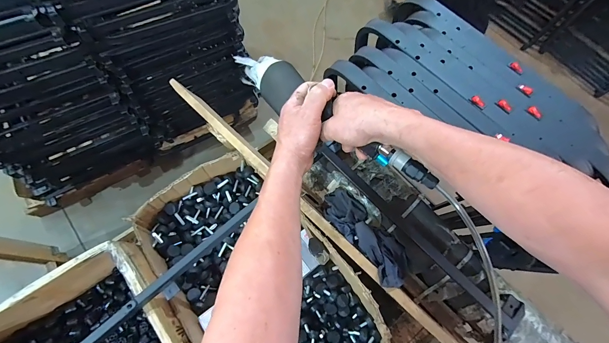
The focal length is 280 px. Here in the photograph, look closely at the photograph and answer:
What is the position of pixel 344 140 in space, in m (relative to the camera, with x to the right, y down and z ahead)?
(0.054, -0.041, 0.377)

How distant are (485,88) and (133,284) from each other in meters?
0.735

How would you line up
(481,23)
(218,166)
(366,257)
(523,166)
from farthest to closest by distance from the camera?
(481,23)
(218,166)
(366,257)
(523,166)

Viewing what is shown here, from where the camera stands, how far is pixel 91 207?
1.434 m

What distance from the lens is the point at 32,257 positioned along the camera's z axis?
1.120 m

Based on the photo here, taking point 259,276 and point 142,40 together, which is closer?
point 259,276

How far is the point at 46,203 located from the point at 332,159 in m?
1.458

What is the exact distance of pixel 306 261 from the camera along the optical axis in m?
0.623

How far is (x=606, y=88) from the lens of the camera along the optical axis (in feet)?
6.123

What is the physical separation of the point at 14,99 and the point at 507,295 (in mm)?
1830

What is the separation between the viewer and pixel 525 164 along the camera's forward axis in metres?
0.266

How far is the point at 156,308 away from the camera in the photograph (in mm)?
534

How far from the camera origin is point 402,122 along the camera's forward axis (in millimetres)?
323

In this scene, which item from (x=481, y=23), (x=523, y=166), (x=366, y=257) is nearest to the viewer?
(x=523, y=166)

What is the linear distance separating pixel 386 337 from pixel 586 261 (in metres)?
0.412

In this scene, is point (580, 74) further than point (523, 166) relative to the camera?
Yes

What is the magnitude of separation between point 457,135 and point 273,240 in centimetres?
23.0

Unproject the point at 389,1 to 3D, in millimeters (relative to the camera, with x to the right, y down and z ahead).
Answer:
(592, -1175, 1961)

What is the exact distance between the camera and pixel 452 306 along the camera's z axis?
568 millimetres

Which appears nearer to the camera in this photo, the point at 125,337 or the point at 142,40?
the point at 125,337

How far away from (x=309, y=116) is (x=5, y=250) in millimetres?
1301

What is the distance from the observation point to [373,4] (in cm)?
195.9

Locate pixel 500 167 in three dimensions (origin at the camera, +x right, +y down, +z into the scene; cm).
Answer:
(19.1, -0.4, 27.2)
